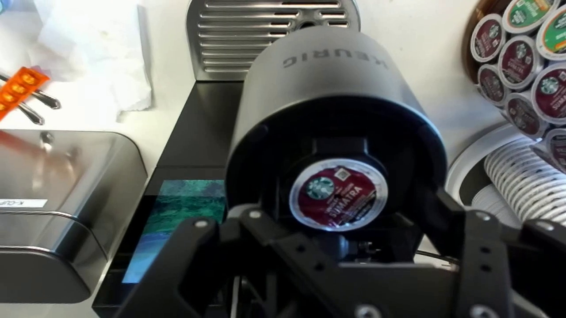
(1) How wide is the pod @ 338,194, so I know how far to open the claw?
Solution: About 51 mm across.
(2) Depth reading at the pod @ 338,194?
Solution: Looks like 171 mm.
